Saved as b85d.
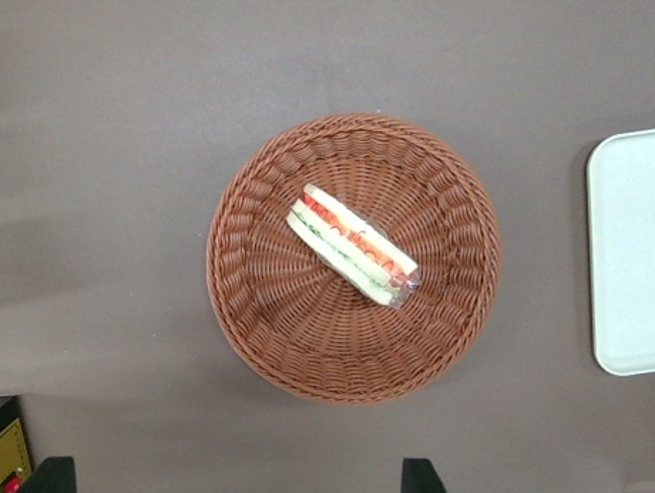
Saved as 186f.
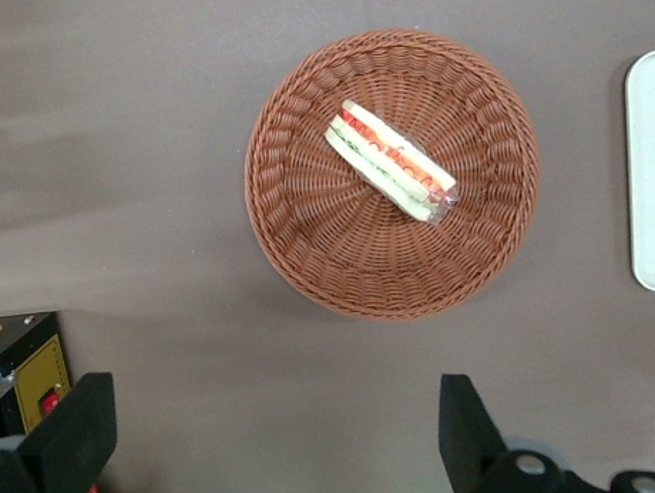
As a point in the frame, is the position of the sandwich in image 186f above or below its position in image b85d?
Above
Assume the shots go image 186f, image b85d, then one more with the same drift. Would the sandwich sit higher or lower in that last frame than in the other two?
Lower
